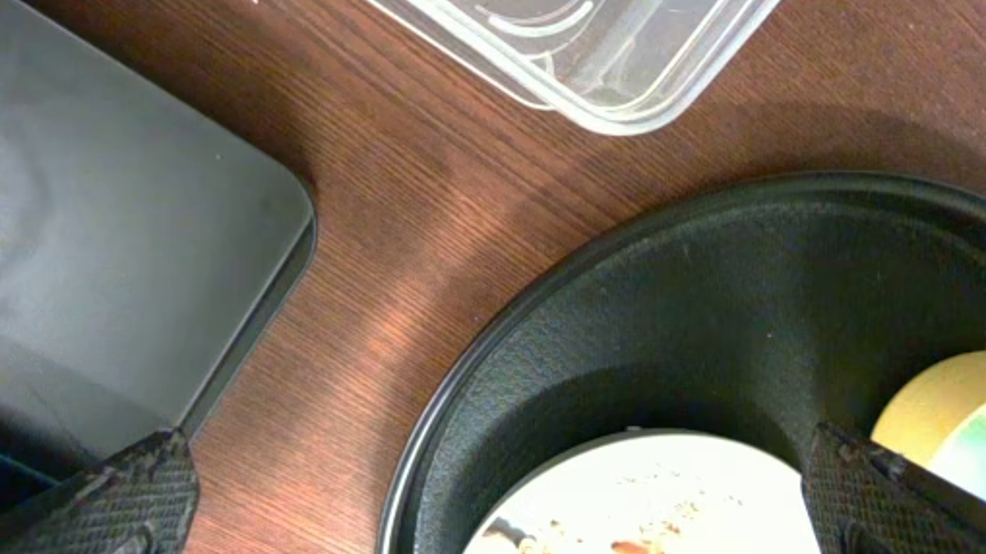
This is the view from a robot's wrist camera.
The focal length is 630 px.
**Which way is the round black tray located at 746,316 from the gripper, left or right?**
The round black tray located at 746,316? right.

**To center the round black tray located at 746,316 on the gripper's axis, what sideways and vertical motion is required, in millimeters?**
It's 105 millimeters to the right and 78 millimeters down.

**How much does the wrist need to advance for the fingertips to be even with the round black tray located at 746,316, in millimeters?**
It's 159 millimeters.

